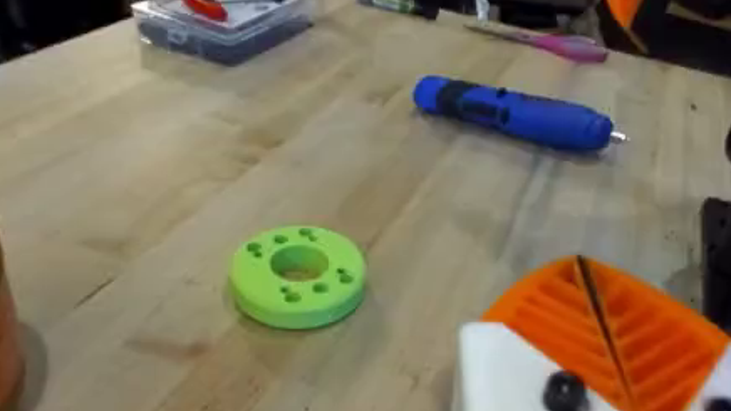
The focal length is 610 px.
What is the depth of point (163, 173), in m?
0.50
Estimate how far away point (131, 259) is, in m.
0.41
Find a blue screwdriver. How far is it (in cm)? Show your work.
Position in the image: (512, 114)
Endpoints: (413, 95), (622, 138)
Apparent size = √((622 - 413)² + (138 - 95)²) = 213 px
Physical size ≈ 22.7 cm
Depth = focal length × physical size / apparent size = 610 × 22.7 / 213 = 65.0 cm
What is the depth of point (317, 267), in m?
0.42
